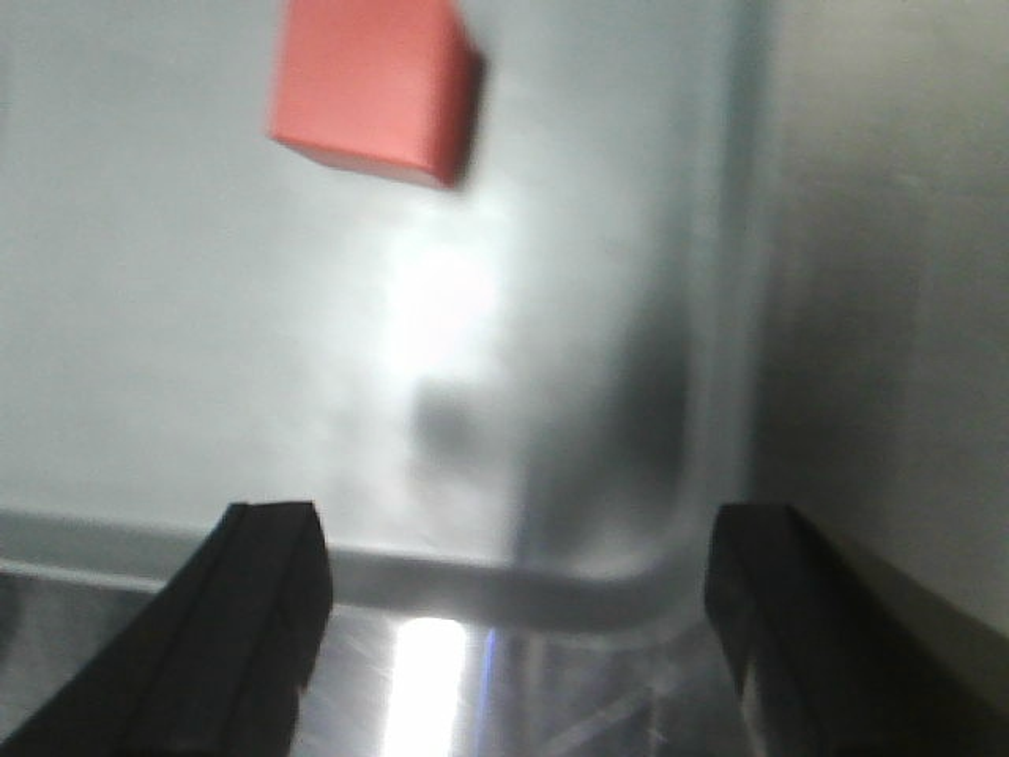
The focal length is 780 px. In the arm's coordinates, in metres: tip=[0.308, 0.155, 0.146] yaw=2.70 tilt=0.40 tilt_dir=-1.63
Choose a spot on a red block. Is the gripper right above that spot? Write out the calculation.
Red block: pixel (376, 74)
Spot straight below the gripper: (549, 468)
Gap right in the picture ≈ -0.037 m
Gap up in the picture ≈ 0.089 m
Picture right, in the arm's axes = (cos(yaw), sin(yaw)) = (cos(2.70), sin(2.70)) = (-0.904, 0.427)
Picture up, in the arm's axes = (-sin(yaw), cos(yaw)) = (-0.427, -0.904)
Move = gap right · picture right + gap up · picture up = -0.037 · (-0.904, 0.427) + 0.089 · (-0.427, -0.904) = (-0.005, -0.096) m
Target = tip + move = (0.308, 0.155) + (-0.005, -0.096) = (0.303, 0.059) m
Length of the move = √((-0.005)² + (-0.096)²) = 0.096 m
Lined up (within 0.02 m)? 0.096 ≥ 0.02, so no
